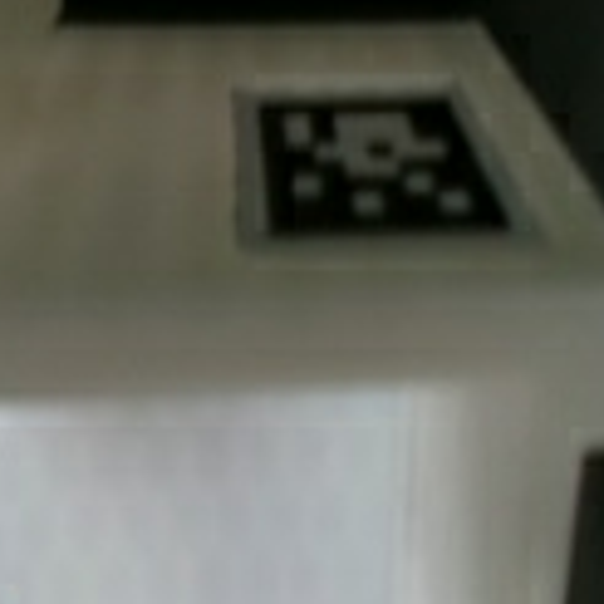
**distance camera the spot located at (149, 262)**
roughly 5.9 cm

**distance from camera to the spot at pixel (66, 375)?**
roughly 5.5 cm

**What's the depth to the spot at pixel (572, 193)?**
roughly 6.7 cm

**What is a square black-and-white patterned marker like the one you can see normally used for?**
It is normally used to help a camera identify a spot and work out its position and orientation.

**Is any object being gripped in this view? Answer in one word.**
No

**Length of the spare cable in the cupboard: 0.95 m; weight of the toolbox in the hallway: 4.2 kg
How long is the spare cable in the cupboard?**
The spare cable in the cupboard is 0.95 m long.

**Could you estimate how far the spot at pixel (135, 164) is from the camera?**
roughly 6.9 cm

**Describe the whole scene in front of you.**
A blurry, pale surface with a front edge fills much of the view, and a square black marker with light grey blocks lies on top of it. Below the edge is a brighter, whitish area, and there are dark areas at the top and at the right side.

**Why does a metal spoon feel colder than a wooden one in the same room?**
Metal conducts heat away from the skin faster than wood does, so it feels colder even at the same temperature.

